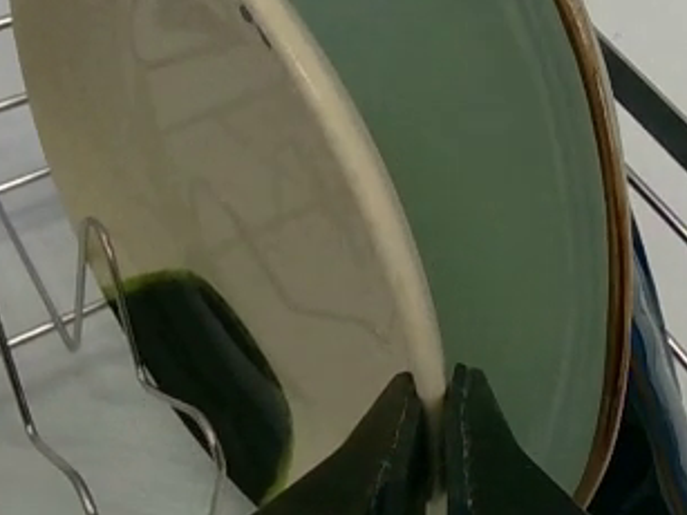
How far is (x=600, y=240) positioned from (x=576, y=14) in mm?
35

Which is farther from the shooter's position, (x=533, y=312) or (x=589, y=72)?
(x=533, y=312)

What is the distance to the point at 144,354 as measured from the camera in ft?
0.791

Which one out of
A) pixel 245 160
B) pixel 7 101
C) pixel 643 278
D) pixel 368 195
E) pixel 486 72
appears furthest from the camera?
pixel 7 101

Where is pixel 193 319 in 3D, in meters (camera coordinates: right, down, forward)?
(-0.036, 0.015, 0.224)

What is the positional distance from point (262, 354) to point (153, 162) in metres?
0.051

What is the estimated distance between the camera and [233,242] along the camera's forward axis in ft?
0.652

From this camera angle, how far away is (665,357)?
20.5cm

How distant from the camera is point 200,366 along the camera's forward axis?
0.748 feet

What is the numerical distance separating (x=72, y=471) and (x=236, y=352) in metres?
0.095

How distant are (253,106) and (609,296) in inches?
3.01

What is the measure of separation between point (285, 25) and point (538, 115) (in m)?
0.042

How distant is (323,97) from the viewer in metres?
0.128

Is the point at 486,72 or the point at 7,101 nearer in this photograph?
the point at 486,72

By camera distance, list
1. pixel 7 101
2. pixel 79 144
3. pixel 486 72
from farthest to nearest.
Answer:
pixel 7 101 > pixel 79 144 > pixel 486 72

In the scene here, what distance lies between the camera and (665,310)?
0.323 m

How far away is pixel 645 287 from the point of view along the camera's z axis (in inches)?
7.94

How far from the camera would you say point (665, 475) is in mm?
191

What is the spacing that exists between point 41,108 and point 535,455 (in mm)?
148

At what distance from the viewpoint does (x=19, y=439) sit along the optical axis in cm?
29.1

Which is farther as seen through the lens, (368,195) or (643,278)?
(643,278)

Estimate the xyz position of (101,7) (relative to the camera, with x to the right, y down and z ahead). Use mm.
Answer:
(-49, -51, 192)

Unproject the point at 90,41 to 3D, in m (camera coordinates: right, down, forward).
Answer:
(-0.054, -0.047, 0.202)
